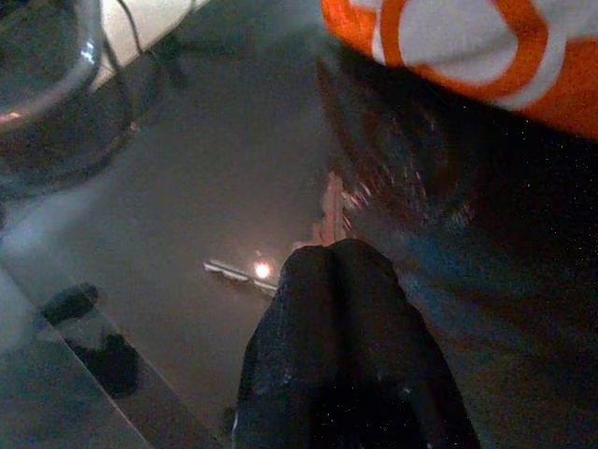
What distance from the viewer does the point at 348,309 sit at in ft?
0.219

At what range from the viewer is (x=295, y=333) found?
61mm

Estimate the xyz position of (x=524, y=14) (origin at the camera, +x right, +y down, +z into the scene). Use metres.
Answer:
(0.067, -0.061, 0.112)

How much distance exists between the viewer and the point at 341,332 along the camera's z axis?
0.063 metres

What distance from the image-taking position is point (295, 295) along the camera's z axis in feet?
0.224

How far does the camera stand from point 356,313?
65 millimetres

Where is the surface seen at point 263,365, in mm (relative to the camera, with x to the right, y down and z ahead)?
(-6, 23, 60)

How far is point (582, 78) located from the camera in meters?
0.115

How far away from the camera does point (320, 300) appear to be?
0.219 ft

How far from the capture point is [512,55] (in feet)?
0.404

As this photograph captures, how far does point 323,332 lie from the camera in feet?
0.200
